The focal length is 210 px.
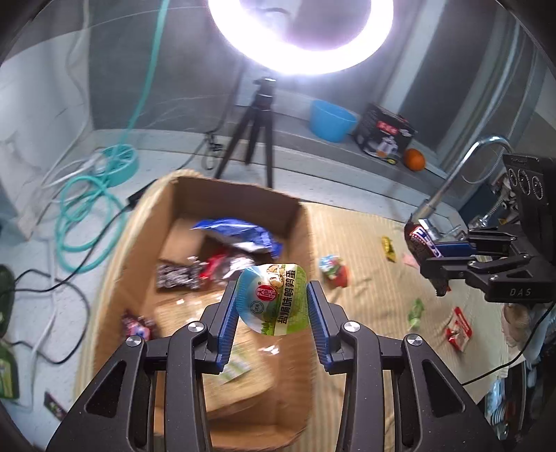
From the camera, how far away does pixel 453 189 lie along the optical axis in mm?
577

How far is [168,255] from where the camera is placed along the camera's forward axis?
229 mm

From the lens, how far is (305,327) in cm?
11.0

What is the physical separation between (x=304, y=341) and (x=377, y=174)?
1.549 ft

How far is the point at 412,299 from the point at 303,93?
517 mm

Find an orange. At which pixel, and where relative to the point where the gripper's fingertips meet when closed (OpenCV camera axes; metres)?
[414, 159], offset (0.394, -0.236, 0.350)

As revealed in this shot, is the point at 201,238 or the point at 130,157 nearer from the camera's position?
the point at 201,238

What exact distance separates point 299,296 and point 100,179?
1.300 ft

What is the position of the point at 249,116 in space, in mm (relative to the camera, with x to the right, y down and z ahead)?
(-40, -183, 305)

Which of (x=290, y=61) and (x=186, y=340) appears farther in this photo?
(x=290, y=61)

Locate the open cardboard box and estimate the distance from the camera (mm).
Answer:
[240, 198], 260 mm

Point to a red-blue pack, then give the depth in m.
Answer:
(334, 271), 0.264 m

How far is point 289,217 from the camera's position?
276 millimetres

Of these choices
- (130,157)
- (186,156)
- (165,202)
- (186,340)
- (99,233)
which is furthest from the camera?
(186,156)

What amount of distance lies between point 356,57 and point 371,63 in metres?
0.27

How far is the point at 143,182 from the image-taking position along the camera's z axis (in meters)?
0.34

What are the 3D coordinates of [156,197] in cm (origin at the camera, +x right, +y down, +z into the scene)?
(-12.9, -3.7, 20.7)

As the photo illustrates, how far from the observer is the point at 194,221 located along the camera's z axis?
0.27m

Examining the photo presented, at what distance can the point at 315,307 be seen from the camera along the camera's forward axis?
0.09 m

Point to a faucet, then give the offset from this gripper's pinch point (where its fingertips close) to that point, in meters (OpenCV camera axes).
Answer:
[429,205], offset (0.332, -0.090, 0.237)

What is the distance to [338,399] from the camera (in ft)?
0.58
